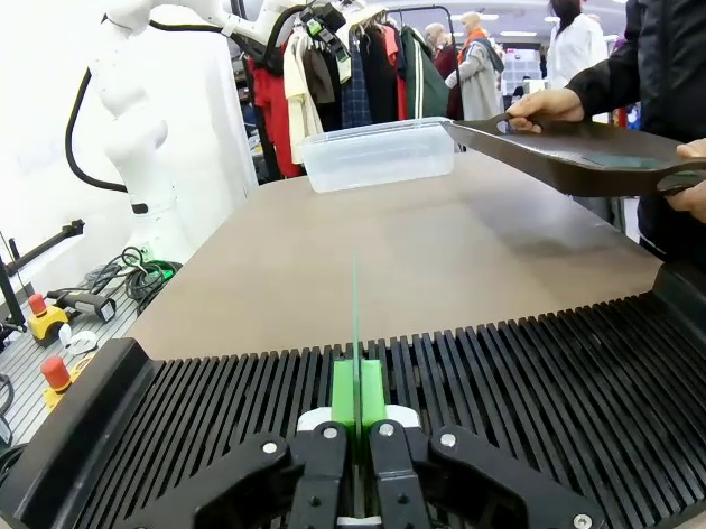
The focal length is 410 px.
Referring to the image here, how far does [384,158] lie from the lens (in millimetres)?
769

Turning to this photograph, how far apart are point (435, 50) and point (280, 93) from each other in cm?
210.7

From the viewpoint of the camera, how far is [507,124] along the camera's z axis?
607 millimetres

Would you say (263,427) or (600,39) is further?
(600,39)

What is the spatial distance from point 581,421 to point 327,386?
0.511 ft

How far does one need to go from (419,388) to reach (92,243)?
7.539ft

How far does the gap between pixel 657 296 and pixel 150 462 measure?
0.379 metres

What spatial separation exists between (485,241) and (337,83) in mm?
1633

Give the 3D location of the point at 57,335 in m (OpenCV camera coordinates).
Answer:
(-0.622, 0.147, 0.685)

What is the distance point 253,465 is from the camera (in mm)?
96

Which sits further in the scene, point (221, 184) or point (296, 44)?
point (221, 184)

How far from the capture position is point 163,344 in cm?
35.7

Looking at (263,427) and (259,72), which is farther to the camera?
(259,72)

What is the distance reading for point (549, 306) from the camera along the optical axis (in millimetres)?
315

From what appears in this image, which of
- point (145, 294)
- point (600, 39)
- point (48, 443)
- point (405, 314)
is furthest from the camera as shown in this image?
point (600, 39)

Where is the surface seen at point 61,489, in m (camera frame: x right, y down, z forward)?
(-0.168, 0.128, 0.162)

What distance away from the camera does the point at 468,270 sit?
15.72 inches

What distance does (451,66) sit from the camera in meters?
2.970

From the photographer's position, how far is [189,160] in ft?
6.204

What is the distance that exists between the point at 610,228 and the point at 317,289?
371 millimetres

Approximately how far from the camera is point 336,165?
776 mm

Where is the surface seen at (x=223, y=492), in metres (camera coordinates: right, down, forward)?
(-0.032, 0.057, 0.086)

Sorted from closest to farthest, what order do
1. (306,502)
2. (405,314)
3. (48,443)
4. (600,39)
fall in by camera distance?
(306,502) < (48,443) < (405,314) < (600,39)
